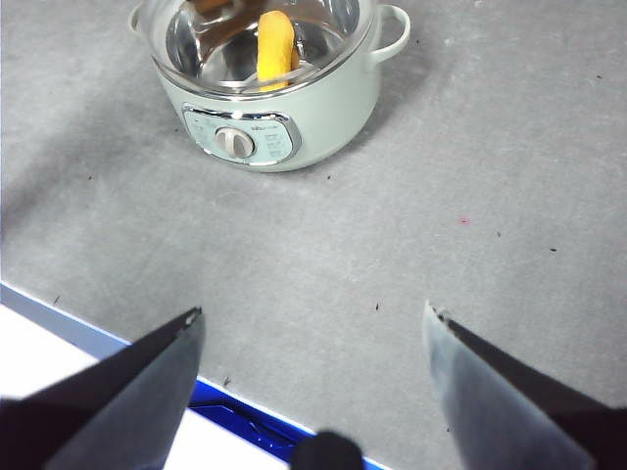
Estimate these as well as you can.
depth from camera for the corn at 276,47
19.6 in
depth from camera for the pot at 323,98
16.6 in
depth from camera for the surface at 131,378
3.4 in
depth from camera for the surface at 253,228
19.4 in
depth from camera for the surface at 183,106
17.6 in
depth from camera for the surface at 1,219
21.0 in
